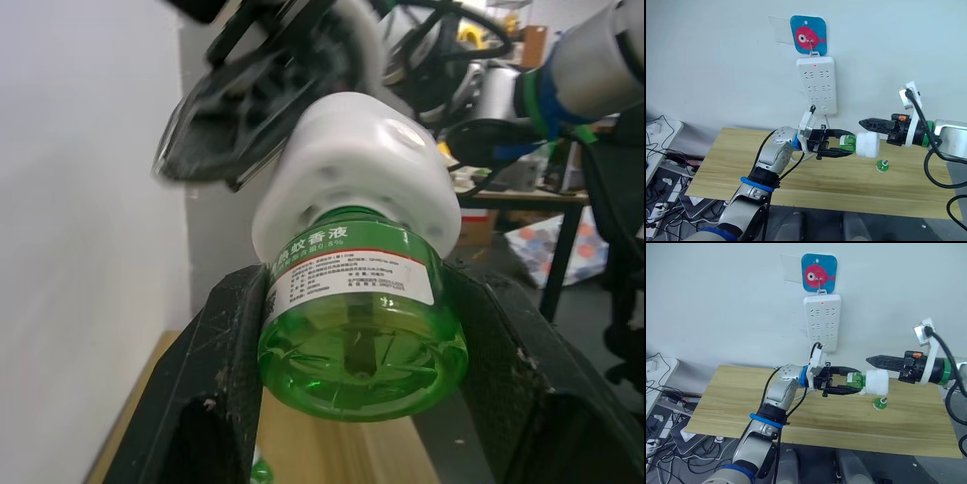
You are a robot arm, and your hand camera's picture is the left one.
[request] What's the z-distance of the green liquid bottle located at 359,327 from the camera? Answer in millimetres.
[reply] 67 millimetres
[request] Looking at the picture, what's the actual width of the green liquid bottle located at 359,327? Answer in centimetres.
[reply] 3.6 centimetres
